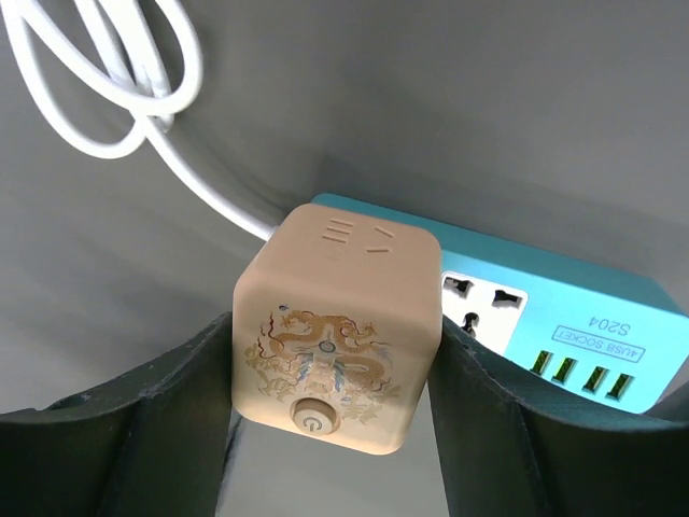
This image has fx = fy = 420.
The depth of point (408, 73) is 16.4 cm.
The depth of point (116, 269) is 25.6 cm.
The depth of point (324, 293) is 11.0 cm.
The depth of point (142, 345) is 28.4 cm.
The depth of point (303, 379) is 11.9 cm.
